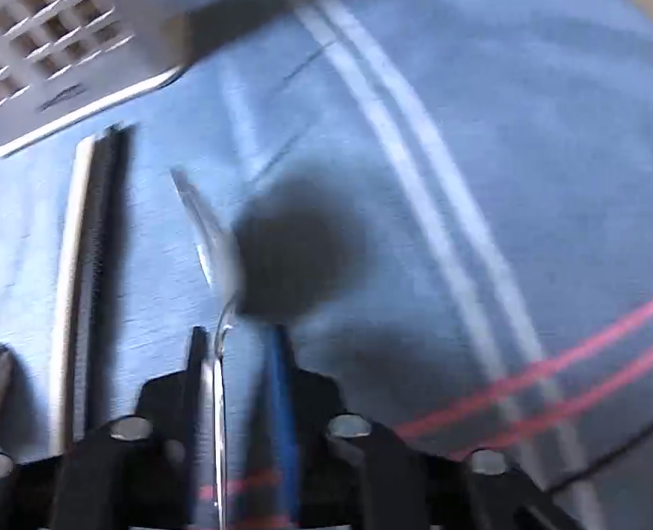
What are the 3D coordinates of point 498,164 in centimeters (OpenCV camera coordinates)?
(6.4, -3.5, 15.6)

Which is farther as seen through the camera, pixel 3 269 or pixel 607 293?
pixel 3 269

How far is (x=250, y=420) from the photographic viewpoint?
140mm

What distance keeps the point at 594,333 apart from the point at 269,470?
111mm

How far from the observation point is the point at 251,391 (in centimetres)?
14.3

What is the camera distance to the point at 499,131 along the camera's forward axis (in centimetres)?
16.1

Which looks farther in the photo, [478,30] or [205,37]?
[205,37]

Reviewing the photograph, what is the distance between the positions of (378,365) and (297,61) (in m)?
0.14

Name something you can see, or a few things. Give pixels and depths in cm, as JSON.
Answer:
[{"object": "slim spoon", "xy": [220, 411], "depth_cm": 13.9}]

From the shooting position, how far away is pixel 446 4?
0.19m

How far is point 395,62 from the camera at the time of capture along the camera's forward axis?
0.592ft

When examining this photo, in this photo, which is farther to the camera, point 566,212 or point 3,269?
point 3,269

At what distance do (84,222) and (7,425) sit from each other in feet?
0.32

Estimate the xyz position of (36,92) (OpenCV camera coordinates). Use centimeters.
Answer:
(-14.3, -8.6, 18.4)

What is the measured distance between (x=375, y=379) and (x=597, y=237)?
9.1cm

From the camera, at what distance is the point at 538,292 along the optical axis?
0.14 meters

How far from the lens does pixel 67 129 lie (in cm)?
20.9

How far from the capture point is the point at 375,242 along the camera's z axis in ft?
0.51
